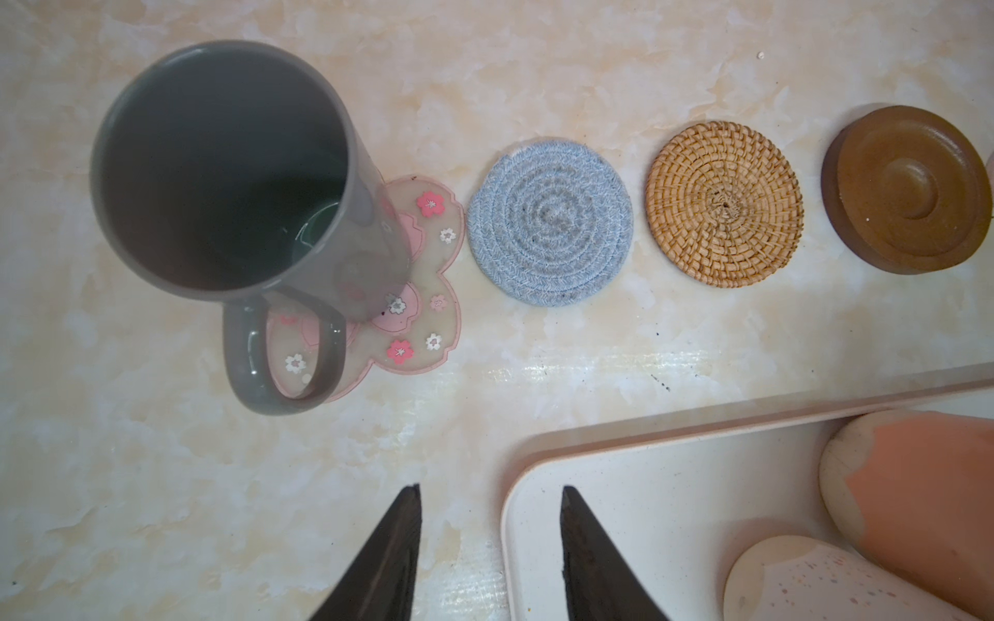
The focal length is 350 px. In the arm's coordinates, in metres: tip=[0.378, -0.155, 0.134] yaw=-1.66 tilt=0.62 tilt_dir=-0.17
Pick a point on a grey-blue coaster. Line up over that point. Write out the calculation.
Grey-blue coaster: at (550, 208)
Going straight down, the gripper lands at: (481, 424)
Error right in the picture ≈ 0.046 m
Error up in the picture ≈ 0.128 m
Picture right, in the arm's axes = (cos(yaw), sin(yaw)) = (cos(-1.66), sin(-1.66)) = (-0.089, -0.996)
Picture up, in the arm's axes = (-sin(yaw), cos(yaw)) = (0.996, -0.089)
Move = error right * picture right + error up * picture up = 0.046 * (-0.089, -0.996) + 0.128 * (0.996, -0.089) = (0.123, -0.057) m
New position = tip + move = (0.378, -0.155) + (0.123, -0.057) = (0.501, -0.212) m
Length of the move = sqrt(0.123^2 + (-0.057)^2) = 0.136 m
Lined up to begin with (within 0.02 m)? 0.136 >= 0.02, so no
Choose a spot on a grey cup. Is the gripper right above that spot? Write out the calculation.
Grey cup: at (229, 153)
Going straight down, the gripper lands at: (481, 424)
Error right in the picture ≈ -0.107 m
Error up in the picture ≈ 0.117 m
Picture right, in the arm's axes = (cos(yaw), sin(yaw)) = (cos(-1.66), sin(-1.66)) = (-0.089, -0.996)
Picture up, in the arm's axes = (-sin(yaw), cos(yaw)) = (0.996, -0.089)
Move = error right * picture right + error up * picture up = -0.107 * (-0.089, -0.996) + 0.117 * (0.996, -0.089) = (0.126, 0.096) m
New position = tip + move = (0.378, -0.155) + (0.126, 0.096) = (0.504, -0.059) m
Length of the move = sqrt(0.126^2 + 0.096^2) = 0.158 m
Lined up (within 0.02 m)? 0.158 >= 0.02, so no
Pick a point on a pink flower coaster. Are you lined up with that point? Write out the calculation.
Pink flower coaster: at (409, 339)
Going straight down, the gripper lands at: (481, 424)
Error right in the picture ≈ -0.044 m
Error up in the picture ≈ 0.048 m
Picture right, in the arm's axes = (cos(yaw), sin(yaw)) = (cos(-1.66), sin(-1.66)) = (-0.089, -0.996)
Picture up, in the arm's axes = (-sin(yaw), cos(yaw)) = (0.996, -0.089)
Move = error right * picture right + error up * picture up = -0.044 * (-0.089, -0.996) + 0.048 * (0.996, -0.089) = (0.052, 0.040) m
New position = tip + move = (0.378, -0.155) + (0.052, 0.040) = (0.430, -0.115) m
Length of the move = sqrt(0.052^2 + 0.040^2) = 0.066 m
Lined up (within 0.02 m)? 0.066 >= 0.02, so no
